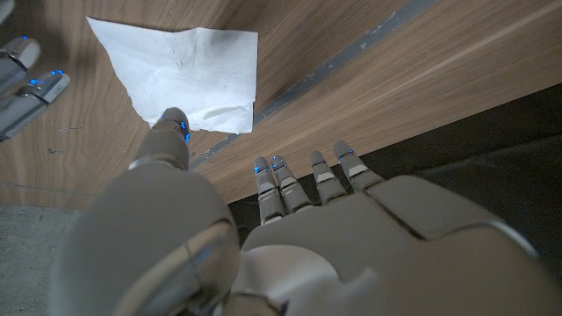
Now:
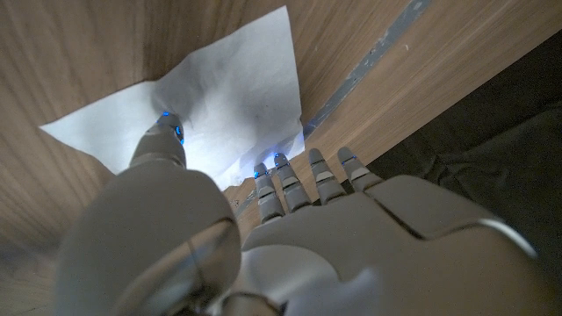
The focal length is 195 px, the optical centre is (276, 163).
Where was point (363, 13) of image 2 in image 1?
[301, 58]
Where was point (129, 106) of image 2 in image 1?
[148, 36]
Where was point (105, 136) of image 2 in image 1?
[123, 45]
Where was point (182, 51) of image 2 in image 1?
[192, 23]
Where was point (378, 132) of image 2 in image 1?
[313, 149]
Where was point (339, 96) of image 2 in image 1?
[285, 103]
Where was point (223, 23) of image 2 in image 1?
[220, 22]
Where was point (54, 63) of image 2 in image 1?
out of view
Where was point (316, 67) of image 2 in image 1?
[271, 75]
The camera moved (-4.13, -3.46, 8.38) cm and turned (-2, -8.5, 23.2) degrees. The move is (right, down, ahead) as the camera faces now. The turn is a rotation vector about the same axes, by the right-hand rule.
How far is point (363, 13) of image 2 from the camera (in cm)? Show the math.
Match in image 1: (301, 58)
Lens distortion: small, but non-square pixels can throw off triangulation
Depth ≈ 12.2 cm
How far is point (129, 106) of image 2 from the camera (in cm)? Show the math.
Match in image 1: (148, 36)
Lens distortion: small, but non-square pixels can throw off triangulation
Depth ≈ 11.3 cm
